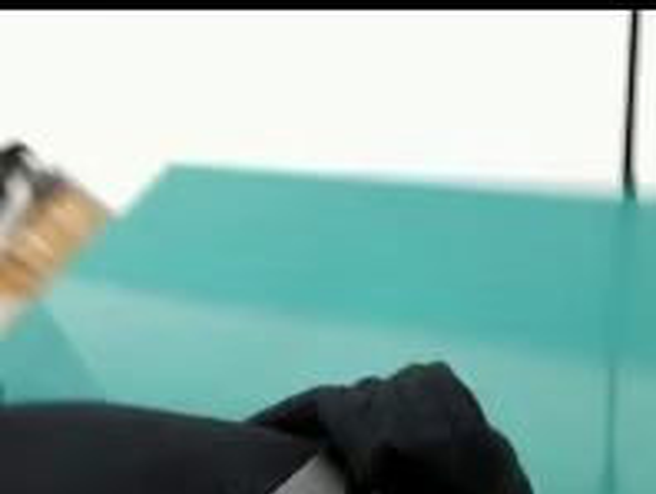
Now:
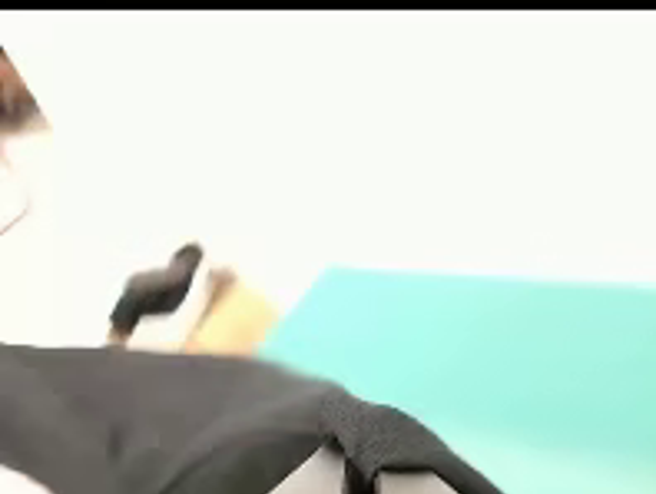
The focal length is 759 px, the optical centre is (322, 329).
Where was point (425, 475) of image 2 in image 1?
on the gripper
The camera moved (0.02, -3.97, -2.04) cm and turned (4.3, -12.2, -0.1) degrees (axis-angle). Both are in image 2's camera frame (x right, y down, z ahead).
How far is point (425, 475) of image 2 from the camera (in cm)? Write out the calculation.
In image 1: it moves with the camera, so can't triangulate
Estimated depth: about 14.0 cm
